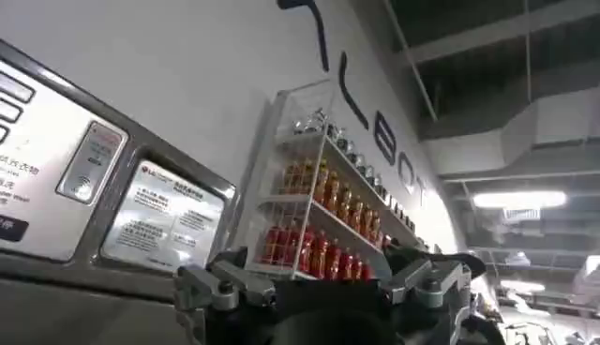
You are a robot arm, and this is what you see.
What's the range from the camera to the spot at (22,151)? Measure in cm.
around 20.5 cm
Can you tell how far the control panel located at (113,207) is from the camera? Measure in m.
around 0.251 m
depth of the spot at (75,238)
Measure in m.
around 0.226 m
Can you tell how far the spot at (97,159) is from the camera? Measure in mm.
around 244 mm
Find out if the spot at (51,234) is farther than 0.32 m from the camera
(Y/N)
N
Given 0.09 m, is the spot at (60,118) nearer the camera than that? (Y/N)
N
